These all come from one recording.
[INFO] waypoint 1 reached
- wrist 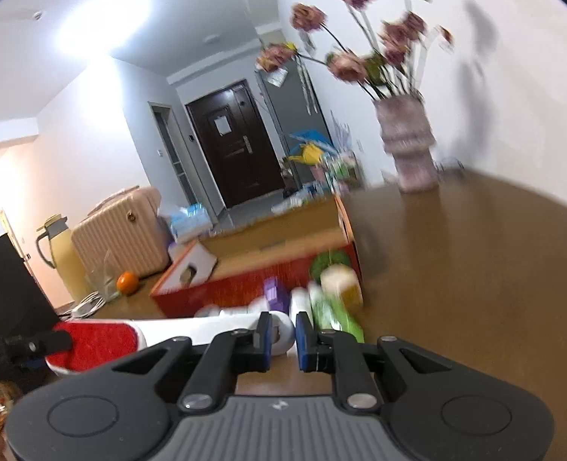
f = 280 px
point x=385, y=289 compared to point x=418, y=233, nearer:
point x=385, y=289
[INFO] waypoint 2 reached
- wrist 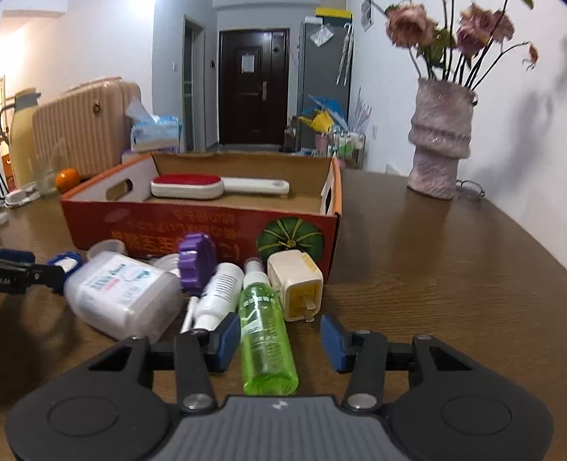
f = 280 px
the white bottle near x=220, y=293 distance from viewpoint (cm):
20.0
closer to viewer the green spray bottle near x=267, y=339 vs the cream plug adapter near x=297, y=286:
green spray bottle
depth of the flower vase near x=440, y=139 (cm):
44.7
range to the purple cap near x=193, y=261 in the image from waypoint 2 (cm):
20.5
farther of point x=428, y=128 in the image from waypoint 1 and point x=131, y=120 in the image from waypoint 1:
point x=131, y=120 in the image from waypoint 1
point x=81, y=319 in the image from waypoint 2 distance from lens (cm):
17.7
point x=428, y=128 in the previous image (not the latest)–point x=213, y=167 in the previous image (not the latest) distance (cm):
461.7
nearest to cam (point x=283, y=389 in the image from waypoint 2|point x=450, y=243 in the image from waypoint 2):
point x=283, y=389 in the image from waypoint 2
